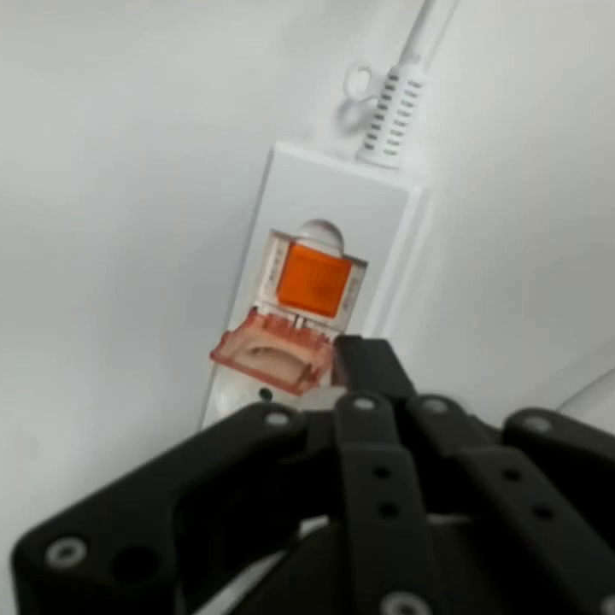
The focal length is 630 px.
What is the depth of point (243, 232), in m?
0.249
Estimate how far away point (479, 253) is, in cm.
21.9
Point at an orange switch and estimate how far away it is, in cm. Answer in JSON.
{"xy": [314, 272], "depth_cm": 20.0}
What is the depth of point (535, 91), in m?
0.200
